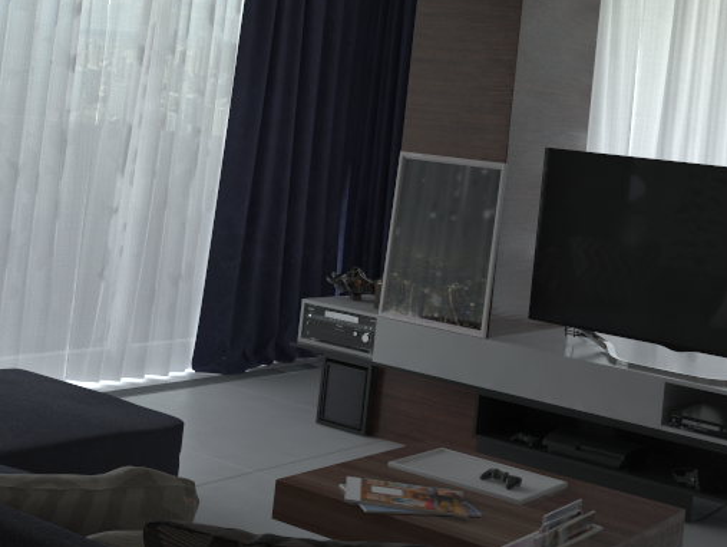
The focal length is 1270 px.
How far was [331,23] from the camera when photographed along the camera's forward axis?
271 inches

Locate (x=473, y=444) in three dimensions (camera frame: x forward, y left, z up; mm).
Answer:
(5307, -437, -668)

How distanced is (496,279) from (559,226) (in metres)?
0.33

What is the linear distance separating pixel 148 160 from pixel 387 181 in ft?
5.75

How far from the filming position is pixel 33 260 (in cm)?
539

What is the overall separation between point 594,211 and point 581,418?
31.6 inches

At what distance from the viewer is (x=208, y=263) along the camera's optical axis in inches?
250

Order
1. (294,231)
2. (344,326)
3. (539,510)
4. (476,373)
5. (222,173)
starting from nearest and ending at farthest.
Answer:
(539,510), (476,373), (344,326), (222,173), (294,231)

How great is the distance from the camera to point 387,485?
3437 mm

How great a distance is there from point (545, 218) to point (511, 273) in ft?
0.90

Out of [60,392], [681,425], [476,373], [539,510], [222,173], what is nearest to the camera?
[539,510]

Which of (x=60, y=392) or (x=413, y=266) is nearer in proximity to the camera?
(x=60, y=392)

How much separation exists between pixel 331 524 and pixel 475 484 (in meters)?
0.48

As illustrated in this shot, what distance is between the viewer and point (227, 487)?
4523 mm

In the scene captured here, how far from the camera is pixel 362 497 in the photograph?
3.30 m

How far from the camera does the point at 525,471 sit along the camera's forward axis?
3794 millimetres

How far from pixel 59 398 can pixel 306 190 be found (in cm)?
294

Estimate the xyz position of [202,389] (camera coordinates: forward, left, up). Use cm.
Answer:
(604, 75, -53)

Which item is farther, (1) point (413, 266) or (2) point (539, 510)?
(1) point (413, 266)

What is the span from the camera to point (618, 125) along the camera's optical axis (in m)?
6.51

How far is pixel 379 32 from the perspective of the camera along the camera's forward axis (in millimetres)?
7105

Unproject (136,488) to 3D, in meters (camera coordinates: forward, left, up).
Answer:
(2.18, 0.38, -0.35)

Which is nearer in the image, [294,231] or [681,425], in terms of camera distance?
[681,425]
